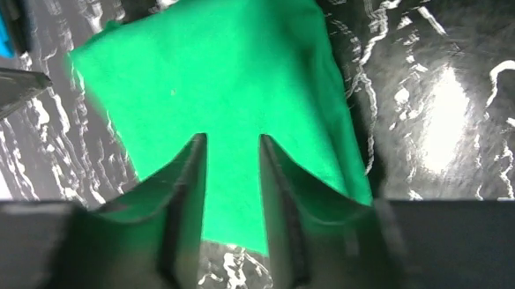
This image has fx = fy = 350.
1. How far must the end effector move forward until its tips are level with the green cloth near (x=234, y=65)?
0.069 m
